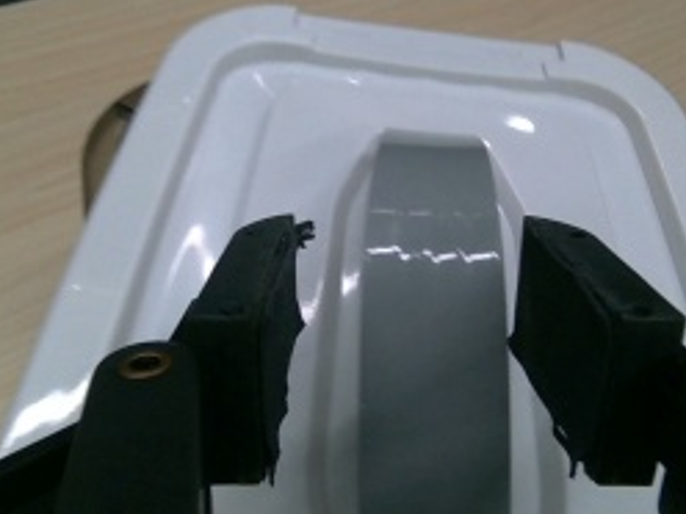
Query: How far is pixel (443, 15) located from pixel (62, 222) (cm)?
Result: 31.2 cm
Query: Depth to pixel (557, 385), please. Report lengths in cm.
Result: 8.7 cm
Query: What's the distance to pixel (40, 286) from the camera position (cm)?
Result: 29.9 cm
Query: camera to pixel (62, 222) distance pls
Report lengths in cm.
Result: 32.1 cm
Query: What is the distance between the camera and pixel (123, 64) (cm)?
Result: 39.5 cm
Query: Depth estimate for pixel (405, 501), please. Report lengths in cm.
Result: 9.3 cm
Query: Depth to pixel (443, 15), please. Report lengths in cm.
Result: 45.4 cm
